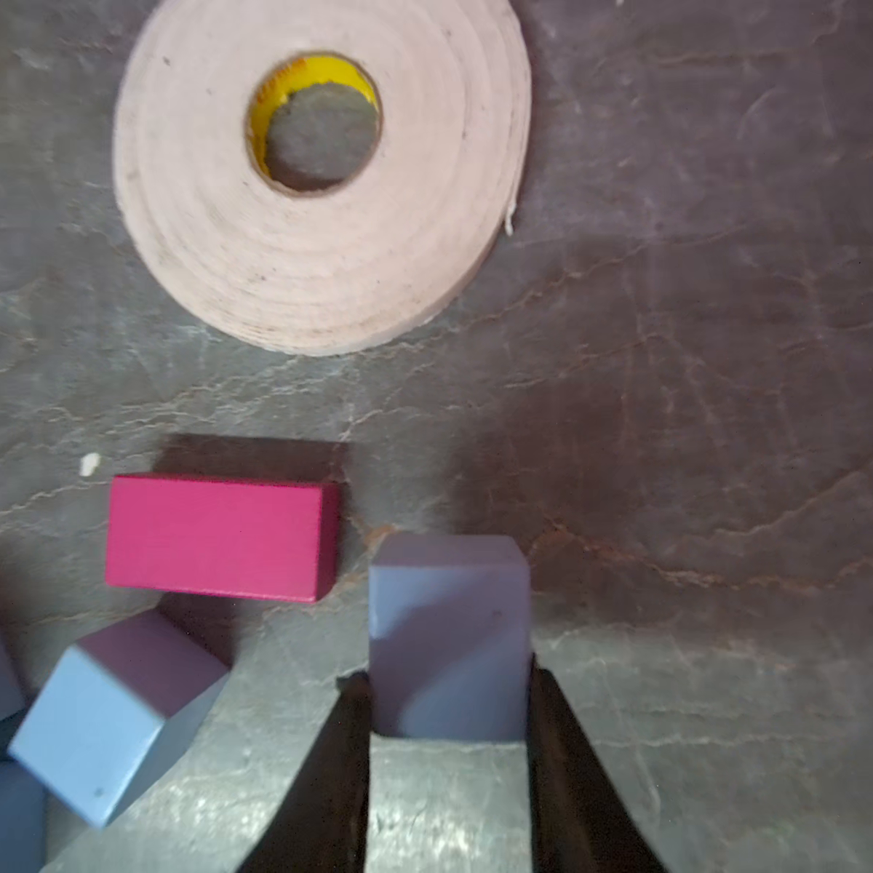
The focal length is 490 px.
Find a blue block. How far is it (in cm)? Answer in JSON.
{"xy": [448, 598], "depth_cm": 9.0}
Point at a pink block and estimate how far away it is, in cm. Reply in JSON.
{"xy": [219, 537], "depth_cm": 13.0}
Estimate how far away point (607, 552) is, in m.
0.134
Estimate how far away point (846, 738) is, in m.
0.125
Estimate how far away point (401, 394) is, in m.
0.143
